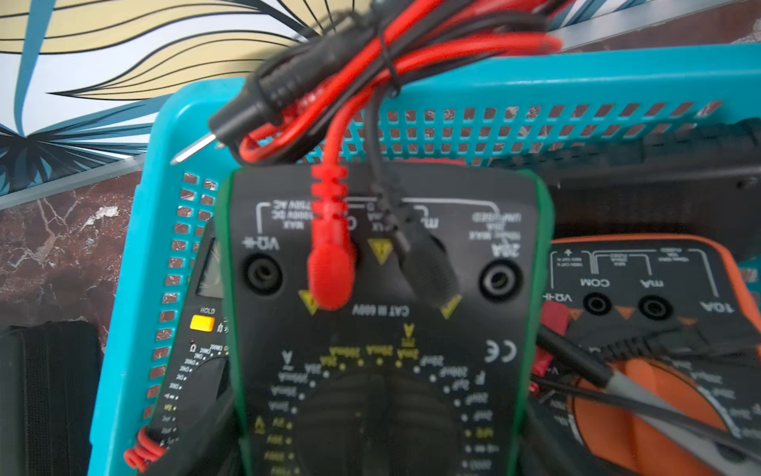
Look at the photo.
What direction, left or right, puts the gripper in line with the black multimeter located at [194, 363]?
left
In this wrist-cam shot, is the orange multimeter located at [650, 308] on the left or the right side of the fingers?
right
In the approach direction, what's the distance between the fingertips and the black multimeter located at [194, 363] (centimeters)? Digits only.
3.9
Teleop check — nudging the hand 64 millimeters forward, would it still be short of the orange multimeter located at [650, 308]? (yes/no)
no
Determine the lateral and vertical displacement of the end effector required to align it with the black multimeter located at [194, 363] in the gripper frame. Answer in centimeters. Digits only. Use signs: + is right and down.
-10.0, 3.7
